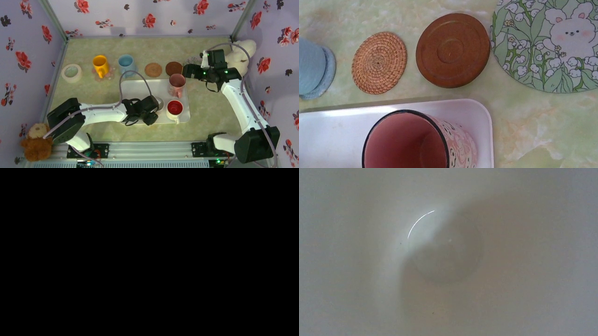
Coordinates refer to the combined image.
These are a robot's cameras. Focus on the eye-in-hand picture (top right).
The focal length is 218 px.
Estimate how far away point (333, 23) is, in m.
0.422
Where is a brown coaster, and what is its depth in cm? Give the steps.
Position in the image: (453, 49)
Endpoints: (425, 78), (481, 23)
Span in pixels = sqrt((481 - 425)^2 + (78 - 23)^2) = 78 px
Actual span ≈ 10.9 cm
Depth = focal length * actual span / span in pixels = 218 * 10.9 / 78 = 30.5 cm
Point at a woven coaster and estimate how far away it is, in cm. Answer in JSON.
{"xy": [379, 61], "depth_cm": 35.9}
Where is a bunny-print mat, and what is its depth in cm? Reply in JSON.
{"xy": [555, 32], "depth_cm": 26.8}
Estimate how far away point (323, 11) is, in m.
0.438
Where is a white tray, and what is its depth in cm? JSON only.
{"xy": [319, 141], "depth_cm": 38.3}
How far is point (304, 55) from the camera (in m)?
0.358
